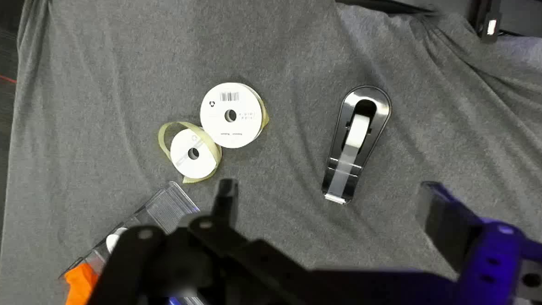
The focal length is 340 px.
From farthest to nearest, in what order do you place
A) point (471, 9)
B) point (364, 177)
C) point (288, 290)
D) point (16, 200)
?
point (16, 200)
point (364, 177)
point (471, 9)
point (288, 290)

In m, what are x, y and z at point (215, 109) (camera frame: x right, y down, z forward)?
(-0.088, -0.069, 0.536)

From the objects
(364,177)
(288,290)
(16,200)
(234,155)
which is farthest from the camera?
(16,200)

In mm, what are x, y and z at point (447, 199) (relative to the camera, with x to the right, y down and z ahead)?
(72, 19, 139)

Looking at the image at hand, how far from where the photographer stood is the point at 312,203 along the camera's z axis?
0.552 m

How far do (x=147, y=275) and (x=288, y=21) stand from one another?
0.476 m

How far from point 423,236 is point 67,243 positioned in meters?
0.682

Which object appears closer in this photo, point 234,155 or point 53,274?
point 234,155

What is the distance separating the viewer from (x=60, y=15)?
0.595m

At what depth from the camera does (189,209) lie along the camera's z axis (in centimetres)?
60.4

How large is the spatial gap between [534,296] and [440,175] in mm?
409

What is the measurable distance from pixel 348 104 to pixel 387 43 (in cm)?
11.0

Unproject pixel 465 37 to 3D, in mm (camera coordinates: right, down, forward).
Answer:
(246, -146, 433)

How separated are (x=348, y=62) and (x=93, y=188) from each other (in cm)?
52.3

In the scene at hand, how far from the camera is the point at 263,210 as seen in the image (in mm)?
576

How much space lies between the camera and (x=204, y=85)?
0.556m

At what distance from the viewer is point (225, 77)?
0.545 m

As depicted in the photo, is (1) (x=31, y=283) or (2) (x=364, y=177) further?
(1) (x=31, y=283)

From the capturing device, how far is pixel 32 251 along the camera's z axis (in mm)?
727

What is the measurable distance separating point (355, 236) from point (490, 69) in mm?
302

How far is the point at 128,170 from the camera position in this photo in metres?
0.625

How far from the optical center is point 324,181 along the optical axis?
1.577ft

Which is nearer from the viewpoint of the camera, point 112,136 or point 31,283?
point 112,136
